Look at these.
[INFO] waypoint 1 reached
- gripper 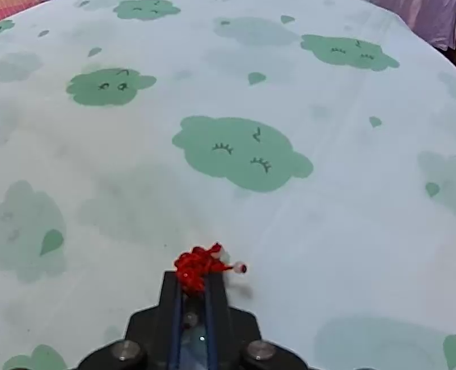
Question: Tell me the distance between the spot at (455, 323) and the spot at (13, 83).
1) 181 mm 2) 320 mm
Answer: 2) 320 mm

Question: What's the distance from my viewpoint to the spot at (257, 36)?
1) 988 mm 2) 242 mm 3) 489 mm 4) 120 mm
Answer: 2) 242 mm

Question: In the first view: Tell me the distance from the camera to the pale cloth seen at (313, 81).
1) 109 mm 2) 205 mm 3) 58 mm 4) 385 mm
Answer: 2) 205 mm

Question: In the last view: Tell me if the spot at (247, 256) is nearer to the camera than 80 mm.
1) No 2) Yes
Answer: 1) No

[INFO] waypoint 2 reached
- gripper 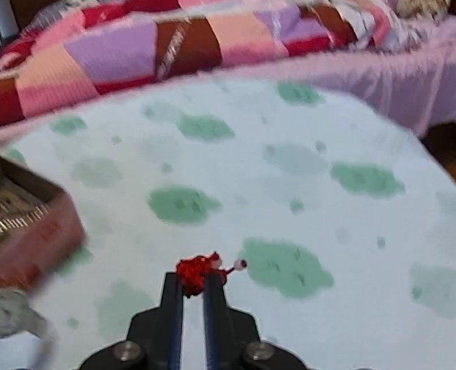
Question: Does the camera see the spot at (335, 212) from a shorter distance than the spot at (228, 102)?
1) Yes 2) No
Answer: 1) Yes

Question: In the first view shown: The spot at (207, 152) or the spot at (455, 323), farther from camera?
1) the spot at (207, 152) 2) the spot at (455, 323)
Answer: 1) the spot at (207, 152)

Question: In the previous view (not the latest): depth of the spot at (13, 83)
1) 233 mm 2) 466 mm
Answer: 1) 233 mm

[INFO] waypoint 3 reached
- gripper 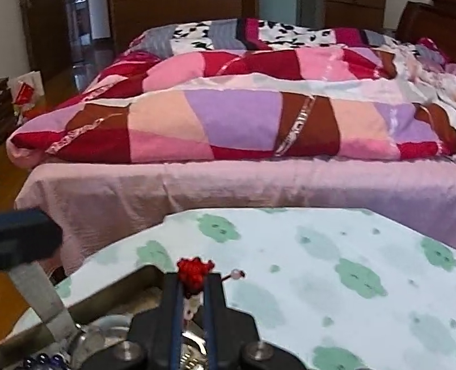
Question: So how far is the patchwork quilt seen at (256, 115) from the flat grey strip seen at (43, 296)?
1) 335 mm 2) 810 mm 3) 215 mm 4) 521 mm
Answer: 2) 810 mm

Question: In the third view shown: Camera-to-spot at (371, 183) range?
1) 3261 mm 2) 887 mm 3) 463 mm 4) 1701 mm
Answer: 2) 887 mm

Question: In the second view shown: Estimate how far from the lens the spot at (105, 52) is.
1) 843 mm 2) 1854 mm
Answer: 1) 843 mm

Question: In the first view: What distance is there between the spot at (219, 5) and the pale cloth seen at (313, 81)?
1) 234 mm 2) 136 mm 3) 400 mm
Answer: 2) 136 mm

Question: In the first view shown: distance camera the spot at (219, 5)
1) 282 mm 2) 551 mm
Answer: 1) 282 mm

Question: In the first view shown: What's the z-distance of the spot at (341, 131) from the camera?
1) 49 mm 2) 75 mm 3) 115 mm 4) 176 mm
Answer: 4) 176 mm

